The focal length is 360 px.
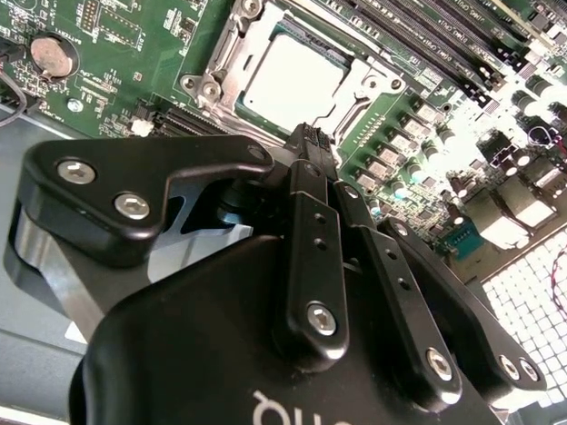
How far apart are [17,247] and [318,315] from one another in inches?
2.68

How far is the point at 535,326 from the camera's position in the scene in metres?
0.19

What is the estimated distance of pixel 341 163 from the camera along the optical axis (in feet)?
0.73

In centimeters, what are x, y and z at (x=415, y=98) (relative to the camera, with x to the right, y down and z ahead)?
(7.2, -6.2, 19.5)

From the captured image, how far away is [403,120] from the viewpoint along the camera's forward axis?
0.20 metres

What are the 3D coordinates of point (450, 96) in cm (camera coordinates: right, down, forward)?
(9.0, -6.2, 19.3)

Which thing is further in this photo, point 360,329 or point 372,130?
point 372,130

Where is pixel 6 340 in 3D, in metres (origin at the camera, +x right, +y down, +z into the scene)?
(-0.101, 0.047, 0.130)

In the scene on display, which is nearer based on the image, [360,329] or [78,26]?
[360,329]

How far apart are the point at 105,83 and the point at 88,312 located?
16.9 centimetres

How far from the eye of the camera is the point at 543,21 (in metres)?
0.17

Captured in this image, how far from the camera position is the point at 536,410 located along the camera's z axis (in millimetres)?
172

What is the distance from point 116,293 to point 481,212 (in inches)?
8.62

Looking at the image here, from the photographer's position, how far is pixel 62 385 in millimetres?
130

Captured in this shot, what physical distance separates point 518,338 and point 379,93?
153 millimetres

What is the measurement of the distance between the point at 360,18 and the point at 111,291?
16.3 centimetres

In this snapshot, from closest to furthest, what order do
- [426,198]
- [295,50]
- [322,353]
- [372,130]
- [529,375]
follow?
[322,353] < [529,375] < [295,50] < [372,130] < [426,198]

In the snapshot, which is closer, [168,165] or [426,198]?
[168,165]

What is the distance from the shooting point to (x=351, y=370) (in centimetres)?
7.1

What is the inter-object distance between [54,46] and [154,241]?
16.4 centimetres

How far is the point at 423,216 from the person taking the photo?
0.24m

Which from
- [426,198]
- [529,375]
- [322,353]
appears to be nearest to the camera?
[322,353]

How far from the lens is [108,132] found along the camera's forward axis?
216 mm
